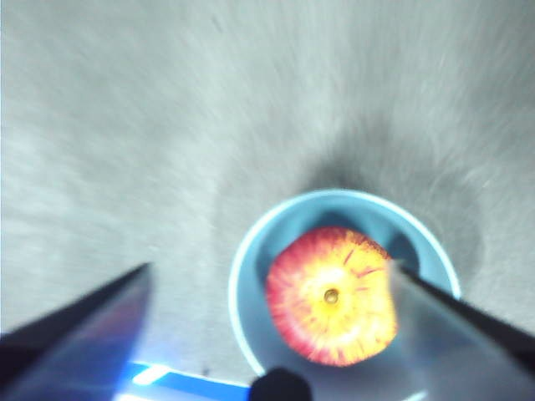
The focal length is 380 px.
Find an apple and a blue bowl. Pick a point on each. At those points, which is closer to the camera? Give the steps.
Apple: pixel (328, 291), depth ≈ 19.2 cm
Blue bowl: pixel (363, 212), depth ≈ 22.4 cm
Comparison: 19.2 < 22.4
Answer: apple
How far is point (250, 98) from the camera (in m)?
0.266
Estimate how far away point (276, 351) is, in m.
0.225
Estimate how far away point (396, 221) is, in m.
0.207
